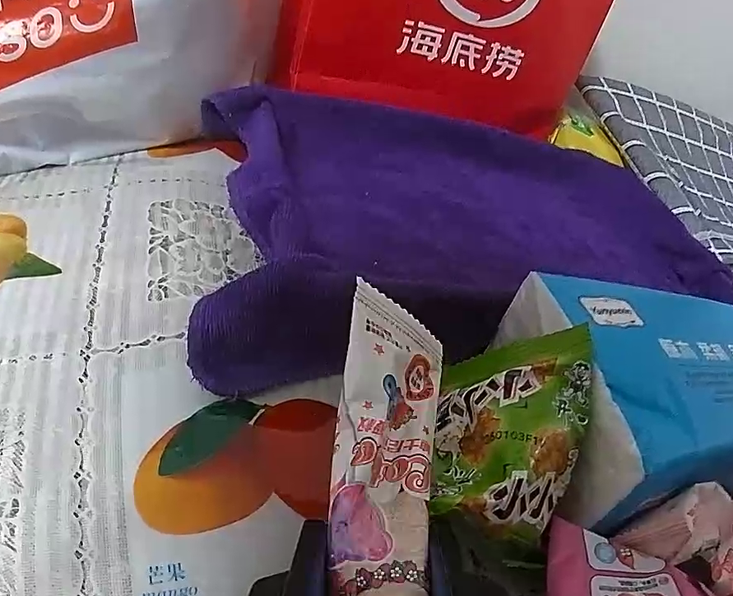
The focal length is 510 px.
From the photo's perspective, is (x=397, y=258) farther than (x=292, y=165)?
No

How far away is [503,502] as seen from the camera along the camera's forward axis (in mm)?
122

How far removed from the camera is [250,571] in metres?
0.125

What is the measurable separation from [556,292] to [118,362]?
159 millimetres

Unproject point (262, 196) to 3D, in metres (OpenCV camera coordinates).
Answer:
(-0.043, -0.044, 0.208)

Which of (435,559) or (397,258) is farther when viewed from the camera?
(397,258)

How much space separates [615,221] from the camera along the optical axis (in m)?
0.379

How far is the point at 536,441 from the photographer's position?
5.09 inches

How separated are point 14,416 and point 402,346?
134 millimetres

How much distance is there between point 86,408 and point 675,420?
19.7 cm

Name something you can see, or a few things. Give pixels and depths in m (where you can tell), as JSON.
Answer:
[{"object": "purple towel", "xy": [434, 223], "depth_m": 0.292}, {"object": "green packet", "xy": [508, 445], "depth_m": 0.130}, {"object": "blue tissue pack", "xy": [673, 396], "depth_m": 0.144}, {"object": "white MINISO bag", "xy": [48, 1]}]

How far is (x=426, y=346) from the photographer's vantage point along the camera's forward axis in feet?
0.453

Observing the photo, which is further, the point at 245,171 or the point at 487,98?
the point at 487,98

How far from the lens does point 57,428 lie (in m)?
0.143

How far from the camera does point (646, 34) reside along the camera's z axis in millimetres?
478

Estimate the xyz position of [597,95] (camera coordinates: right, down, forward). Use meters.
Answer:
(0.224, -0.214, 0.442)

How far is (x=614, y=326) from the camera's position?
0.162 metres

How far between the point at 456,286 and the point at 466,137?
214mm
